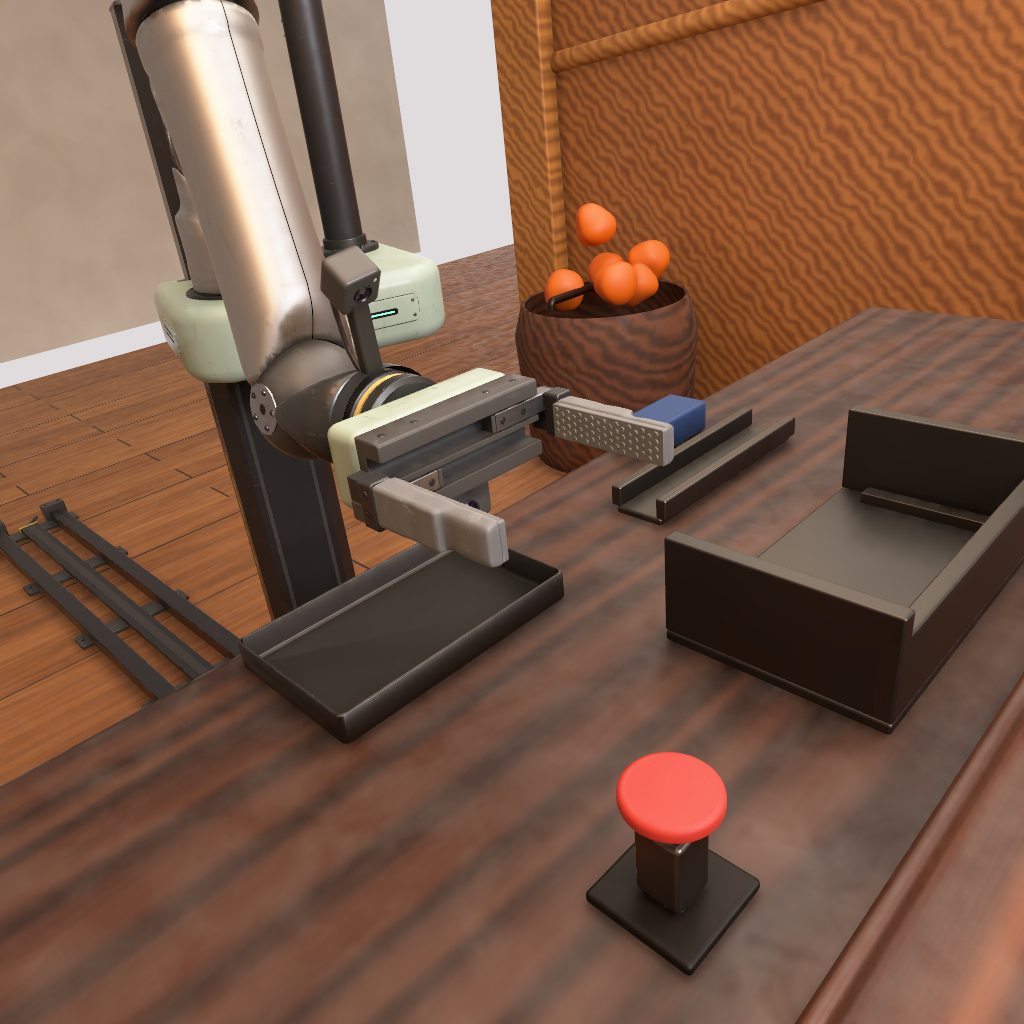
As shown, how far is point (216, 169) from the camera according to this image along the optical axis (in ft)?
1.633

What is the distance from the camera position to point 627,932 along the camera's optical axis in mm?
445

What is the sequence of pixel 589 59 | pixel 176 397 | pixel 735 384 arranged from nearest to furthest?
pixel 735 384, pixel 589 59, pixel 176 397

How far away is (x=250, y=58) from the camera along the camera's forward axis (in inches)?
20.05

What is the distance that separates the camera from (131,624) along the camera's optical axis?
2146mm

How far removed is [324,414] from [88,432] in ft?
11.853

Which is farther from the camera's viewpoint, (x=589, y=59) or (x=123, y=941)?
(x=589, y=59)

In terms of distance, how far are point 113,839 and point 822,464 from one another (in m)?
0.761

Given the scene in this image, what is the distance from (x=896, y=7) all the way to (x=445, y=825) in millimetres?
2375

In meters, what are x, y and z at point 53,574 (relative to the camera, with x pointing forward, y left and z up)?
(2.463, 1.363, -0.186)

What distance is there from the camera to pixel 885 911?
411mm

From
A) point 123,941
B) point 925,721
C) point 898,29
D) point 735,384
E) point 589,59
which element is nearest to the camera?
point 123,941

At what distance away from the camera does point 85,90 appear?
484.0cm

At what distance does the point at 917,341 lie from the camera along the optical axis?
1255mm

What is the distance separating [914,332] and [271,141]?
1.105 metres

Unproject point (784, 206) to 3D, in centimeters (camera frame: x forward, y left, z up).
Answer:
(249.4, -82.0, 92.0)

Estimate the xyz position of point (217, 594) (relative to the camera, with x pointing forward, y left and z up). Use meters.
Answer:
(2.288, 0.813, -0.228)

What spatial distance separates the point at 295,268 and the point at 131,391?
4.034 metres

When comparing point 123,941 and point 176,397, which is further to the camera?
point 176,397

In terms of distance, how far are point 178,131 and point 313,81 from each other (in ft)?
1.993

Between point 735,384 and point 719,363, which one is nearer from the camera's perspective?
point 735,384

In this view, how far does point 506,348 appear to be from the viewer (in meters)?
4.113

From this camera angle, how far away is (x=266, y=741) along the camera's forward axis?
0.609m
